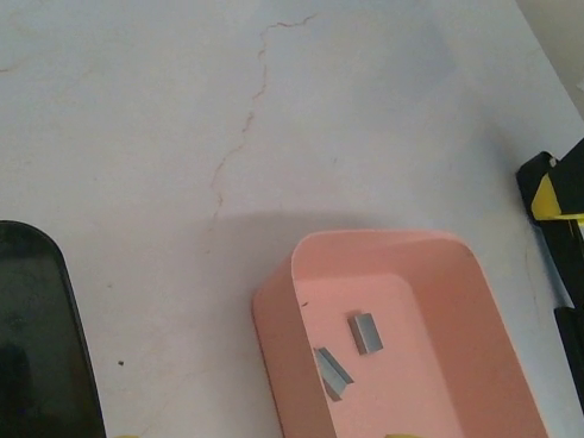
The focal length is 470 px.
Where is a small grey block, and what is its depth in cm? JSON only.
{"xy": [362, 324], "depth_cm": 24.3}
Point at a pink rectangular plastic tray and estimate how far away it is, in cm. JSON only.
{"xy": [446, 381], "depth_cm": 26.6}
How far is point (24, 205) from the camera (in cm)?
18.3
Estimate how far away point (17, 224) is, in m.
0.121
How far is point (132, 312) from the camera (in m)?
0.190
